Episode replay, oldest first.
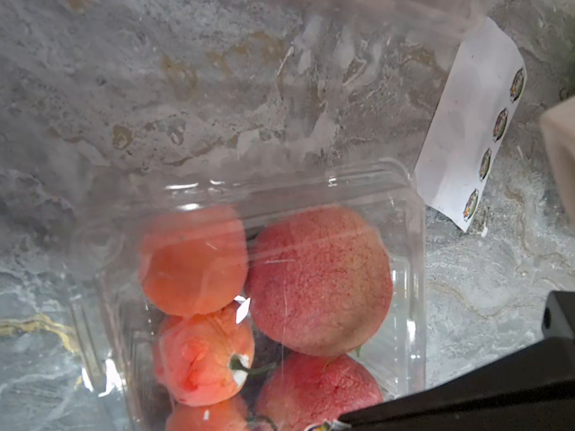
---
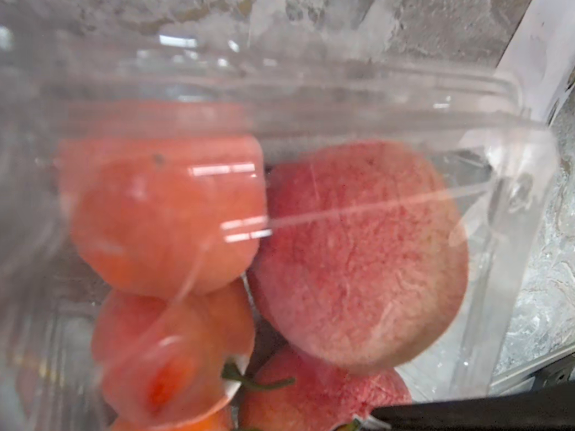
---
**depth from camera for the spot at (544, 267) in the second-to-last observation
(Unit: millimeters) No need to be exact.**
312 millimetres.

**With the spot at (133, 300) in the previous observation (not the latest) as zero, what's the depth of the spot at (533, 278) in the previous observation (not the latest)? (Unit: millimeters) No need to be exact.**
The spot at (533, 278) in the previous observation (not the latest) is 131 millimetres farther back.

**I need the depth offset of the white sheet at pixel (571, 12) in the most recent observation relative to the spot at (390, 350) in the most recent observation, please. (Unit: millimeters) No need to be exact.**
Looks like 84 millimetres.

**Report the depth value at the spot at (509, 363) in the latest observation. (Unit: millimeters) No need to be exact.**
290 millimetres from the camera.

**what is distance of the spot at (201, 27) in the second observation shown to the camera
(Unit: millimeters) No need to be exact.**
Around 109 millimetres.

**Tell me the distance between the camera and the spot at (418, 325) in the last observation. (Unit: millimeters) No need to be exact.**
About 93 millimetres.

